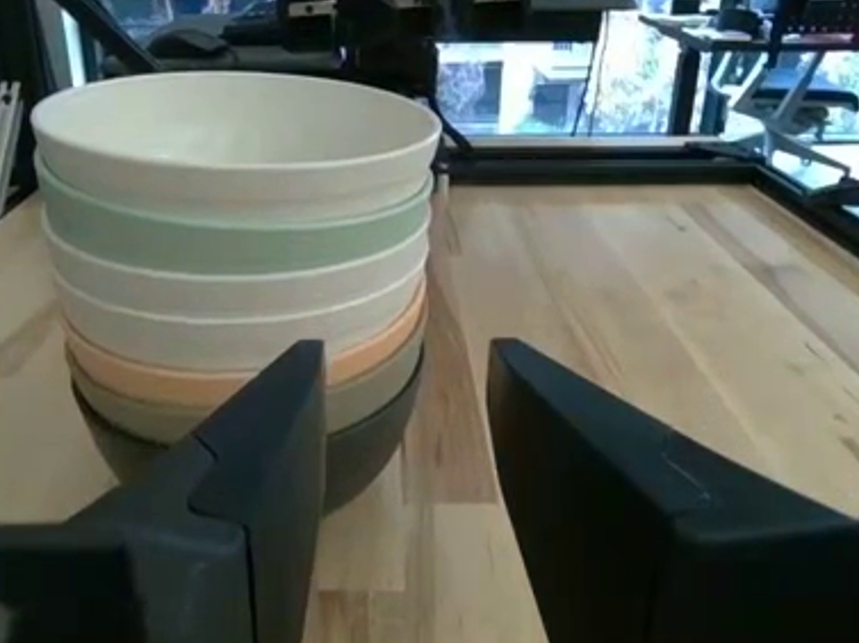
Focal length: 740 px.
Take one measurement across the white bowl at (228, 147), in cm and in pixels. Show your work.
Real size: about 12.3 cm
Edges: (39, 145), (434, 145)
Size in pixels = 434 - 39 = 395 px
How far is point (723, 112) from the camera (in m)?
3.212
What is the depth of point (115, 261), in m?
0.224
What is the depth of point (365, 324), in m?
0.251
